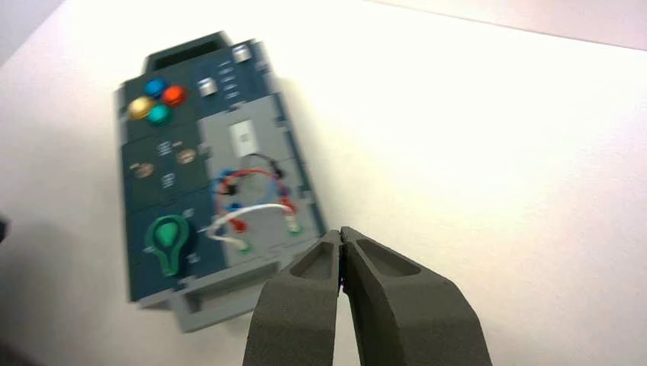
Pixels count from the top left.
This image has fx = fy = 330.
**Question:** please estimate depth for the spot at (57, 188)
Use m. Digits only.
**Answer:** 0.500

**Question:** Could you estimate how much farther the spot at (593, 59) is from the camera than the spot at (497, 194)? Use m. Digits only.
**Answer:** 0.066

**Question:** ok so the spot at (232, 252) and the spot at (549, 217), which one is further away from the camera in this shot
**Answer:** spot at (549, 217)

**Question:** Range to the spot at (594, 110)? Use m. Digits only.
**Answer:** 0.450

**Question:** distance from camera to the spot at (436, 140)? Use m. Digits only.
**Answer:** 0.460

